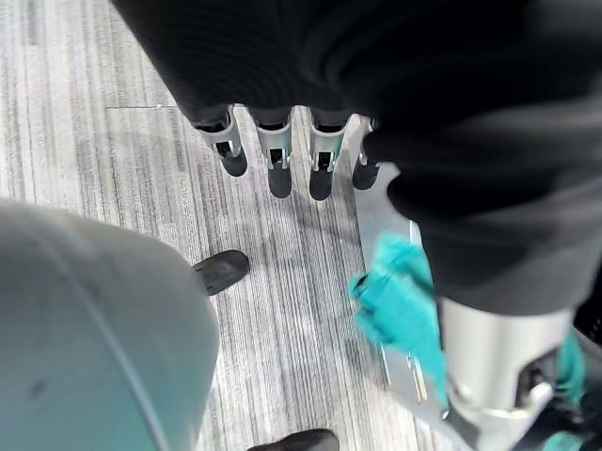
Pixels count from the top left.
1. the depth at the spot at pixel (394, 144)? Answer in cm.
6.1 cm.
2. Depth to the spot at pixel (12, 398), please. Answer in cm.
12.2 cm.
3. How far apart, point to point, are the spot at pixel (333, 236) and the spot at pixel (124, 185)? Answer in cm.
39.2 cm.
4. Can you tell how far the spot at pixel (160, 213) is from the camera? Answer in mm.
522 mm.
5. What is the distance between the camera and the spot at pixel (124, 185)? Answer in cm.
51.2 cm.
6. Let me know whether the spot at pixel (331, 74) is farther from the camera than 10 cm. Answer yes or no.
No.
